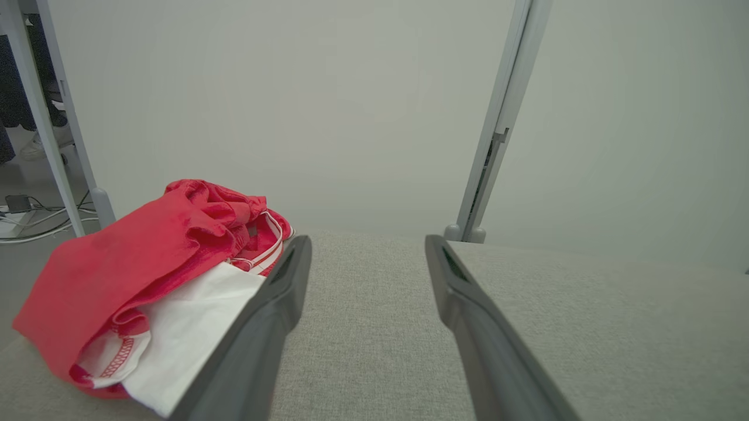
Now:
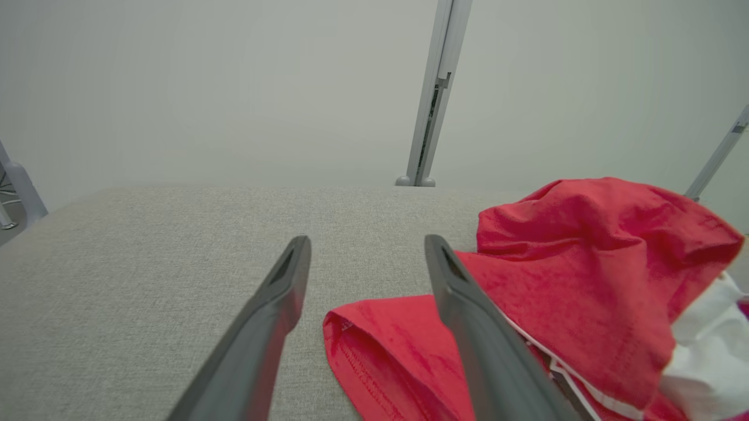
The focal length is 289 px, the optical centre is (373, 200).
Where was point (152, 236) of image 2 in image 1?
hidden
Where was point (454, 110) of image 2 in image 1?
[510, 163]
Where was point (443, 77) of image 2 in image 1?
[501, 132]
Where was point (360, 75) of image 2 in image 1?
[419, 127]
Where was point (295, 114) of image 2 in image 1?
[353, 160]
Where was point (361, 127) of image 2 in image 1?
[415, 175]
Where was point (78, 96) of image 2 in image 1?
[164, 134]
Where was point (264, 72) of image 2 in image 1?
[329, 122]
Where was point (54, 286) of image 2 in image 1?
hidden
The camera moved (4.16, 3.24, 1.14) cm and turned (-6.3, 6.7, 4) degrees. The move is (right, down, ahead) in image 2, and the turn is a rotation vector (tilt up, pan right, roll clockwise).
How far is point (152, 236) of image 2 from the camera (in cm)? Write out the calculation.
Match in image 1: hidden, so can't triangulate
Estimated depth ≈ 27.7 cm
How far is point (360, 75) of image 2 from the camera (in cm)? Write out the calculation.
Match in image 1: (419, 127)
Lens distortion: small
Corrected for the turn = (419, 127) rotated by (6.3, -6.7, -4) degrees = (379, 91)
Shift in x = 379 - 360 = 19 px
Pixels from centre = 379 - 373 = 6 px
Depth = (focal length × move right - pixels from centre × move ahead) / shift = (289 × 4.16 - 6 × 1.14) / 19 = (1202.24 - 6.84) / 19 = 1195.4 / 19 = 62.9 cm
